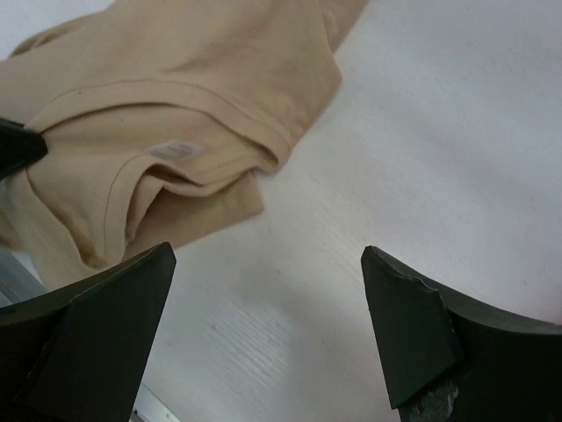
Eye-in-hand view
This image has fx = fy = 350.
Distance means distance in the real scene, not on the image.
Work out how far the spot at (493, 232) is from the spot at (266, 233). 0.176m
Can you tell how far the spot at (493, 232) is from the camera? 0.264m
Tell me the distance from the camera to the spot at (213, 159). 0.257m
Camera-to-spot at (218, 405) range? 0.260m
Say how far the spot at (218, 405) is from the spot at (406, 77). 0.302m
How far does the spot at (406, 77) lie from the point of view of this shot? 0.285m
